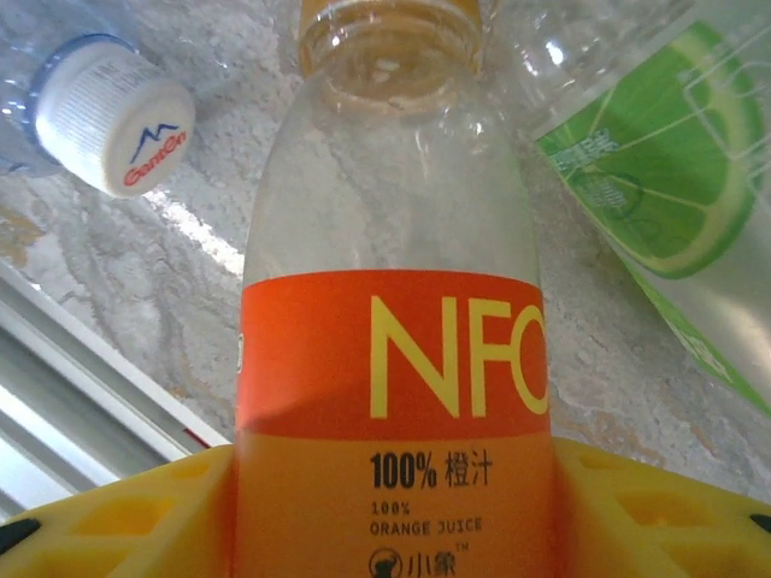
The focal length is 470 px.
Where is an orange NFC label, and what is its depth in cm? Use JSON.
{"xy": [354, 354], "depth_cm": 6.7}
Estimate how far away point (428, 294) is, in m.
0.070
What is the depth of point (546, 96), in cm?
12.4
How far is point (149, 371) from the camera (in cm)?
15.7
